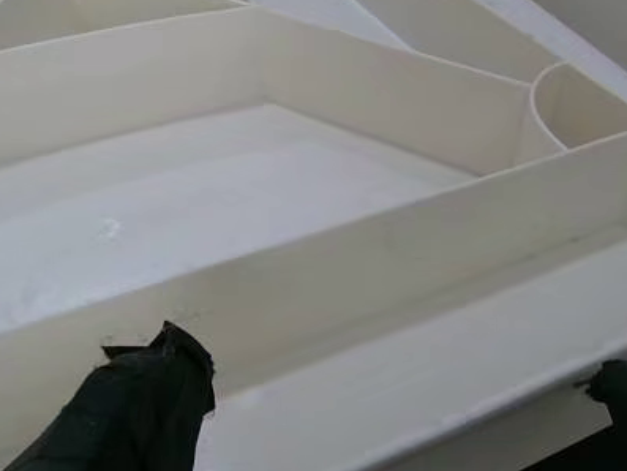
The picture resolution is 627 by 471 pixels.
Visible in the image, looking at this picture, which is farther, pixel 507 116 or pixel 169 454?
pixel 507 116

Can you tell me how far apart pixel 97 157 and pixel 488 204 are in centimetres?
13.4

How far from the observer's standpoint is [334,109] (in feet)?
0.755

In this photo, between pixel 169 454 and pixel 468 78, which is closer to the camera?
pixel 169 454

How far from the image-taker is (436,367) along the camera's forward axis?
0.489 feet

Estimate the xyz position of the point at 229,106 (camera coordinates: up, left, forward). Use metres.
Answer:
(0.046, 0.030, 0.242)

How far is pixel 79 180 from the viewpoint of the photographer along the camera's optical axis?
21.7cm

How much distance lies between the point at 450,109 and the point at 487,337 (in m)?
0.082

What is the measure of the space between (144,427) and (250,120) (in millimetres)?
172

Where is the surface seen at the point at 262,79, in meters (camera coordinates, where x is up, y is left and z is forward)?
(0.056, 0.018, 0.240)

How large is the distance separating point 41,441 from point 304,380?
8.4 centimetres

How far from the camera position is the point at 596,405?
0.100m

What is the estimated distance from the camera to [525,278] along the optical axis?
17.1cm

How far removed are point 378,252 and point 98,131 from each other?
12.4 cm

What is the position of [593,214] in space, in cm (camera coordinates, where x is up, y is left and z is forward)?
(0.6, -8.0, 17.9)

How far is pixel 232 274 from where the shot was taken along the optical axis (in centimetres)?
13.8

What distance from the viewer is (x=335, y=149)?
0.722ft

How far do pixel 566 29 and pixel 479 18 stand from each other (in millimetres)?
39

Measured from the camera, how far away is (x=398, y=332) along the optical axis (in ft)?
0.521

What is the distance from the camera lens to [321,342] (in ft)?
0.515

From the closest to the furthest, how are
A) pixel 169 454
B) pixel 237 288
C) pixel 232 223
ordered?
1. pixel 169 454
2. pixel 237 288
3. pixel 232 223

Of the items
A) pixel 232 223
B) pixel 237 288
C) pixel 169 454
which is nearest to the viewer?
pixel 169 454

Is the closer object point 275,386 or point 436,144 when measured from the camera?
point 275,386
